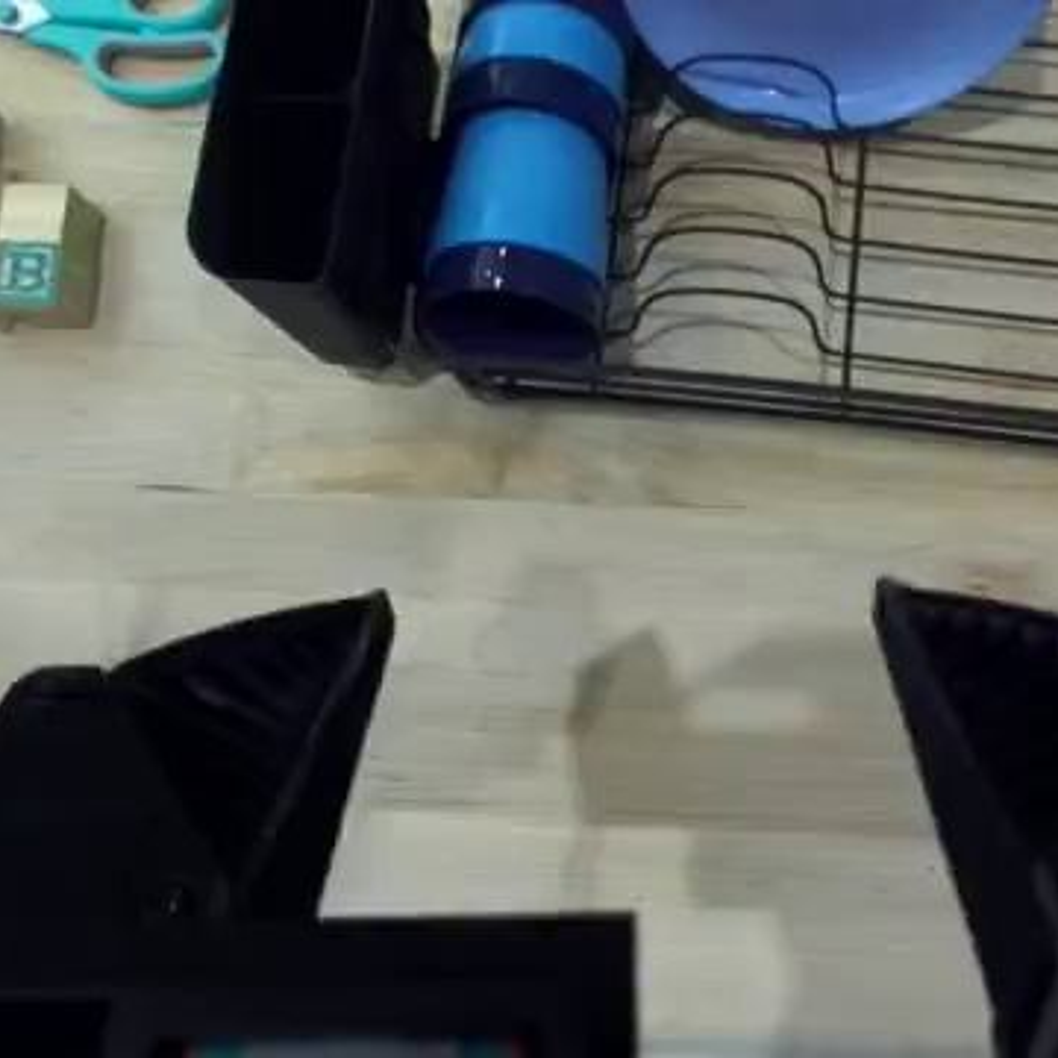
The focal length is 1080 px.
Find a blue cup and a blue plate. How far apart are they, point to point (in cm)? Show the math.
Blue cup: at (518, 324), depth ≈ 45.6 cm
Blue plate: at (812, 63), depth ≈ 47.2 cm
Offset across the image ≈ 17.4 cm
Depth offset = 47.2 − 45.6 = 1.6 cm
Distance = √(offset across the image² + depth offset²) = √(17.4² + 1.6²) = 17.5 cm
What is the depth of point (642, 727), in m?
0.461
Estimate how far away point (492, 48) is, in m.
0.429
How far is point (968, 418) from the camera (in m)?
0.470
